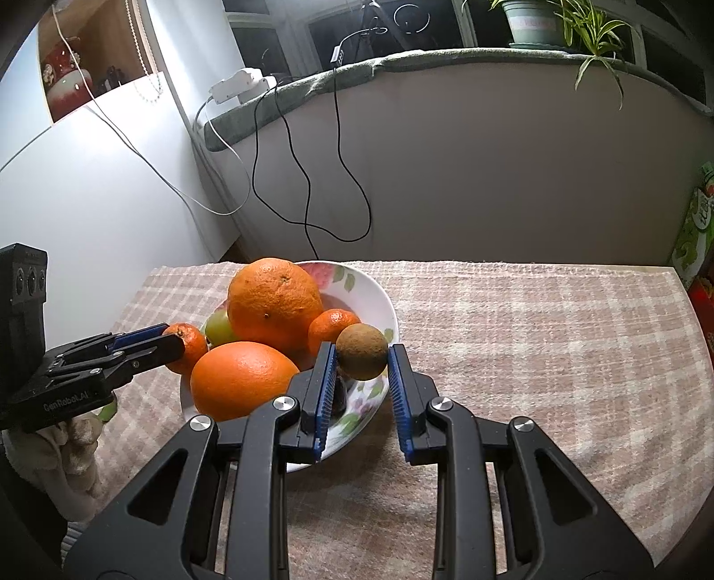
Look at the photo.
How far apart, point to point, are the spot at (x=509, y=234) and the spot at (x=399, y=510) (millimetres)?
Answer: 530
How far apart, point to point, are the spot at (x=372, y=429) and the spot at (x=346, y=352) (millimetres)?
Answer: 73
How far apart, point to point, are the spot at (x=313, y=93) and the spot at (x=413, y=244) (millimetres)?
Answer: 370
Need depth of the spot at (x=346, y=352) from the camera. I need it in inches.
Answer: 5
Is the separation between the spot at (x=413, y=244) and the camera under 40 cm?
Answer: no
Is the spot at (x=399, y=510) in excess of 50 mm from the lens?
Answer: yes
